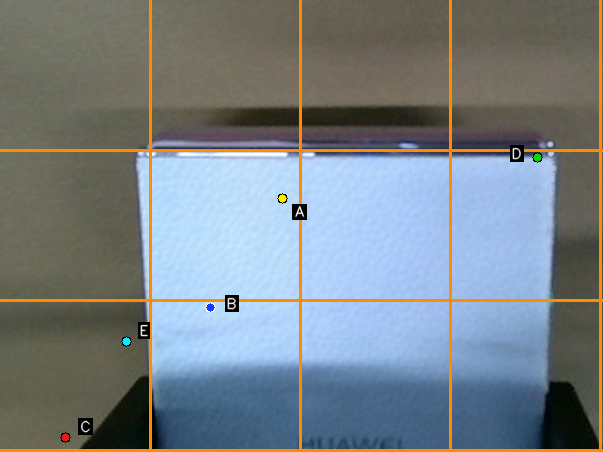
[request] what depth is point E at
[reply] 18.7 cm
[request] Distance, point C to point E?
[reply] 3.5 cm
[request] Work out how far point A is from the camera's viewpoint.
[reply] 13.0 cm
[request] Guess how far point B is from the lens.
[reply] 13.7 cm
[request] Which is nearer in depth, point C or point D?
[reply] Point D
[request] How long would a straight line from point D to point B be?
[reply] 6.6 cm
